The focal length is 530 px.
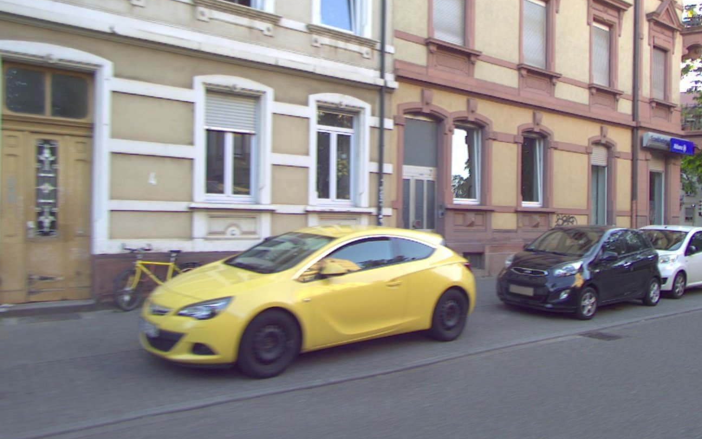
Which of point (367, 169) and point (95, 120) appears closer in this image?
point (95, 120)

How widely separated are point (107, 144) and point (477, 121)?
908 centimetres

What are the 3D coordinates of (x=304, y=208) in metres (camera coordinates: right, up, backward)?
(-0.93, 0.20, -10.84)

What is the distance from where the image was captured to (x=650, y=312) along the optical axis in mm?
8852

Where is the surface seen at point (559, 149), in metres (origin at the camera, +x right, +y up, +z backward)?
(6.21, 2.01, -15.76)

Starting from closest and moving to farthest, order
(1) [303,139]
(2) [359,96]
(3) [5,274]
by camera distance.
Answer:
(3) [5,274]
(1) [303,139]
(2) [359,96]

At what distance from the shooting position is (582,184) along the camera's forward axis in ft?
53.7

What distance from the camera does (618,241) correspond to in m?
9.60

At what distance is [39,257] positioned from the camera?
27.8 feet

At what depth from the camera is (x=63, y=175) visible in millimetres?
8638

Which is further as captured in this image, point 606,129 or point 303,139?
point 606,129

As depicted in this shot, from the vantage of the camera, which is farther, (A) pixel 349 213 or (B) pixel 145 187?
(A) pixel 349 213

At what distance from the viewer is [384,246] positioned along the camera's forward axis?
645 centimetres

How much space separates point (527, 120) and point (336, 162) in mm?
6261

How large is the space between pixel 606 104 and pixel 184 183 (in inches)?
545

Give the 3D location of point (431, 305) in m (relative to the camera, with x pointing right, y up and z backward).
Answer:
(1.03, -1.05, -6.76)

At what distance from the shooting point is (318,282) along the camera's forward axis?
5755mm

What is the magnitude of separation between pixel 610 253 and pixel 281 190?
20.0 ft

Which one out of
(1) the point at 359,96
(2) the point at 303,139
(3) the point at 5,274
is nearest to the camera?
(3) the point at 5,274

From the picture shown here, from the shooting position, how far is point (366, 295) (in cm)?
612

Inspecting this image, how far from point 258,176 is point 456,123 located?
7.07 m

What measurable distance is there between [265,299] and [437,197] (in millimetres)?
8499

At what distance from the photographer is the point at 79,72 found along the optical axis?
875cm
